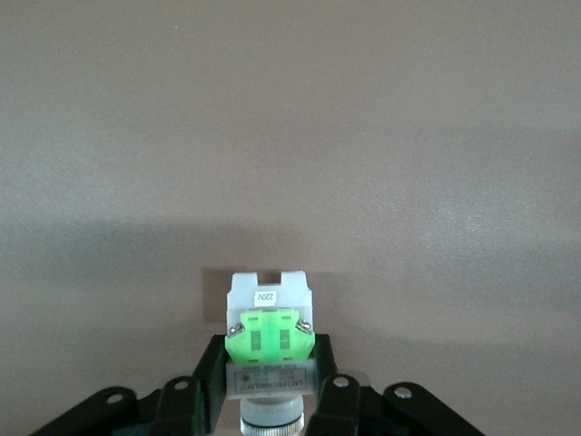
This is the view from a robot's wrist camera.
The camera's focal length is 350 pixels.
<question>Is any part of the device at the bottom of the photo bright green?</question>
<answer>Yes, a bright green piece is visible on the device.</answer>
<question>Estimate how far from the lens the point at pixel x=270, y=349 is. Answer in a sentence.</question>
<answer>It's roughly 14.5cm from the lens.</answer>
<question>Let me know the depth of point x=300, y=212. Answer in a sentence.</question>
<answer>Its depth is about 18.4cm.</answer>
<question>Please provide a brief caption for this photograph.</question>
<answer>Robotic gripper before a plain, greyish-beige surface</answer>
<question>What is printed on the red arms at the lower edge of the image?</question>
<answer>The arms are black, with no visible print.</answer>
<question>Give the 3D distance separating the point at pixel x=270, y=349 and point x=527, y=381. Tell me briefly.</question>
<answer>Roughly 14.2cm in a straight line.</answer>
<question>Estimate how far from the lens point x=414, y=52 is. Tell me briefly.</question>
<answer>18.8cm or so.</answer>
